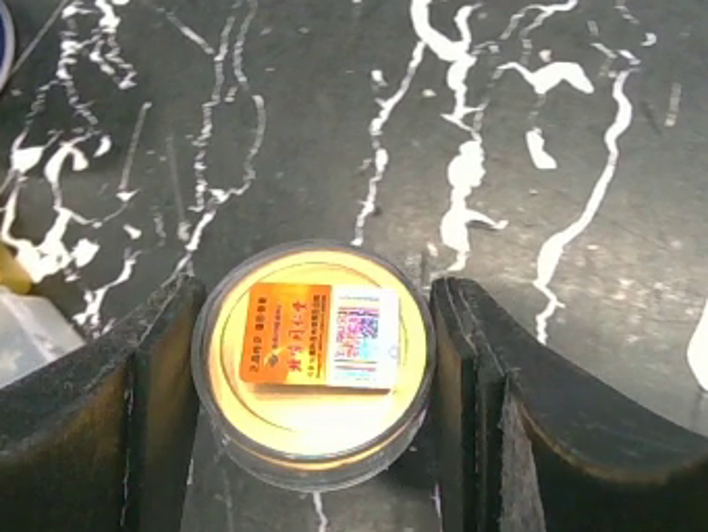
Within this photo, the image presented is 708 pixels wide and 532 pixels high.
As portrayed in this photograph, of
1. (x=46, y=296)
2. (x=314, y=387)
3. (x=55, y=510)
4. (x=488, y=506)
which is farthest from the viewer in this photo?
(x=46, y=296)

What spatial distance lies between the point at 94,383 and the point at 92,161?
15.4 cm

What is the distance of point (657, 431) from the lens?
0.08m

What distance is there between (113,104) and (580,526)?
203 millimetres

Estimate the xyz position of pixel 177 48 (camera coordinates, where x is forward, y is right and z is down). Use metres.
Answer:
(0.231, -0.051, -0.062)

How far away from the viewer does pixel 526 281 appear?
21.1 centimetres

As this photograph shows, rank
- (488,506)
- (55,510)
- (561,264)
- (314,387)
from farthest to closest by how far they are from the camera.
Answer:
(561,264)
(314,387)
(488,506)
(55,510)

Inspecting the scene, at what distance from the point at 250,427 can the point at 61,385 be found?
3.9cm

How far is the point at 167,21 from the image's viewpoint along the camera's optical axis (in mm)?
232

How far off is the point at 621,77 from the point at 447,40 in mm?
47

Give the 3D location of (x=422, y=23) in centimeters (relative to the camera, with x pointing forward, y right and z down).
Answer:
(22.0, 1.9, -6.6)

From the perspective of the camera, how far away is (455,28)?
0.22m

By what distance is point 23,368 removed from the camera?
202 mm

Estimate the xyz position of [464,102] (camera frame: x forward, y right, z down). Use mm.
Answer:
(216, 30, -44)

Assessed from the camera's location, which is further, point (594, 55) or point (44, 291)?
point (44, 291)

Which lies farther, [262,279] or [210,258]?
[210,258]

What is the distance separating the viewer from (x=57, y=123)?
23.6 centimetres

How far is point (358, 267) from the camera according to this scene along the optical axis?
5.52 inches

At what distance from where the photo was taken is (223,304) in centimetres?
13.6

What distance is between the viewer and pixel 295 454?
12.6 cm

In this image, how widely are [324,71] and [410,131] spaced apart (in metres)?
0.03

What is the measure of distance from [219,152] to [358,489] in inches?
3.85
